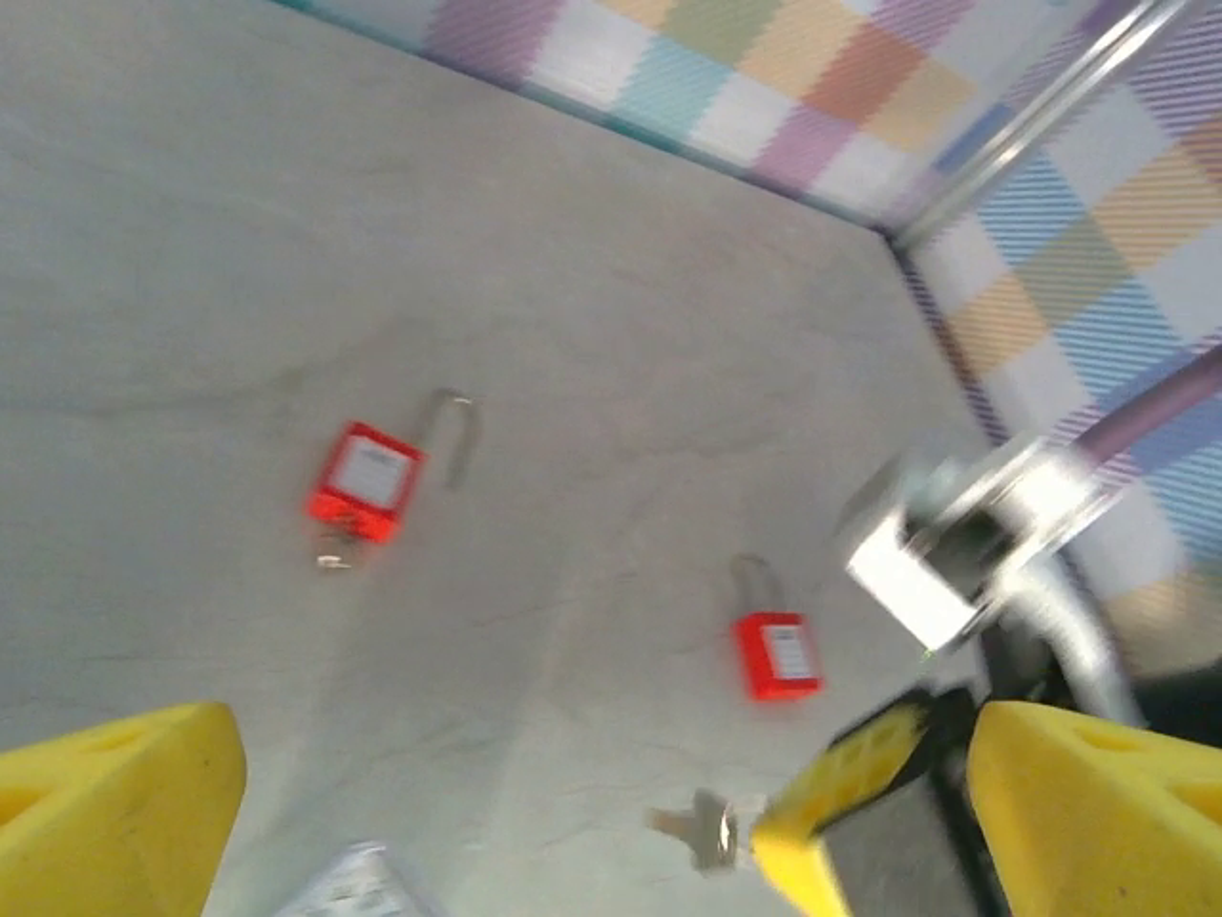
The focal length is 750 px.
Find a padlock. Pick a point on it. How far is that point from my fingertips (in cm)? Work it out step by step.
Where the fingertips would meet: pixel (606, 744), depth ≈ 9.3 cm
Padlock: pixel (774, 635), depth ≈ 41.8 cm
Forward = object depth - fingertip depth = 41.8 - 9.3 = 32.5 cm
Right of the fingertips ≈ 9.6 cm
Down from the fingertips ≈ 6.2 cm
Straight-line distance = sqrt(forward^2 + right^2 + down^2) = sqrt(32.5^2 + 9.6^2 + 6.2^2) = 34.5 cm
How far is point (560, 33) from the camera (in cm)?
61.2
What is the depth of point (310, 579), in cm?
32.1
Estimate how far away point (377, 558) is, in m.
0.34
